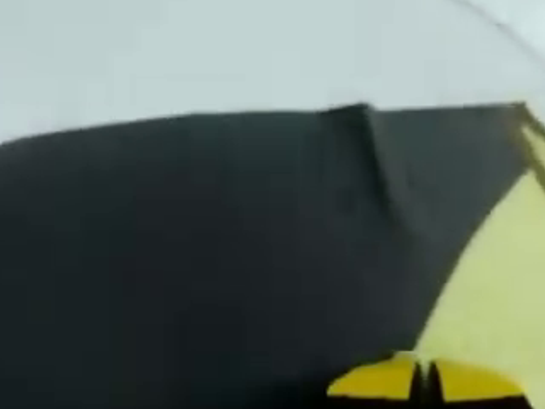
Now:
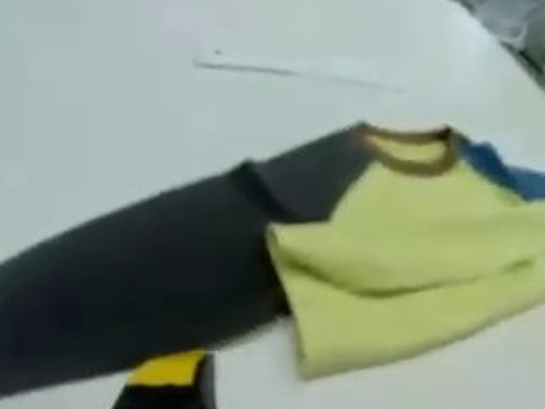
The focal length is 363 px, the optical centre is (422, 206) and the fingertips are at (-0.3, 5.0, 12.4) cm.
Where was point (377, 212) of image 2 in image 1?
[518, 242]
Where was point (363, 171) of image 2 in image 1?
[516, 178]
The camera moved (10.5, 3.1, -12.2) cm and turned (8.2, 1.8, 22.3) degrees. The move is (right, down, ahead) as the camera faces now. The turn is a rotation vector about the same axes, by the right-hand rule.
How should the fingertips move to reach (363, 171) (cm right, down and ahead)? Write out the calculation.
Same point in image 1: (516, 178)
Lens distortion: small
Without the rotation = (516, 178) rotated by (-8.2, -1.8, -22.3) degrees = (496, 198)
Disparity in x = 496 - 363 = 133 px
Pixels from centre = 496 - 422 = 74 px
Depth = (focal length * move right - pixels from centre * move ahead) / disparity = (363 * 10.5 - 74 * (-12.2)) / 133 = (3811.5 - (-902.8)) / 133 = 4714.3 / 133 = 35.4 cm
Right of the camera = (x - centre x) * depth / focal length = (363 - 422) * 35.4 / 363 = -5.8 cm
Down from the camera = (y - centre y) * depth / focal length = (171 - 206) * 35.4 / 363 = -3.4 cm
From the fingertips = (right, down, depth) - fingertips = (-5.8, -3.4, 35.4) - (-0.3, 5.0, 12.4) = (-5.5, -8.4, 23.0) cm
Would closing now pinch that exact spot? no
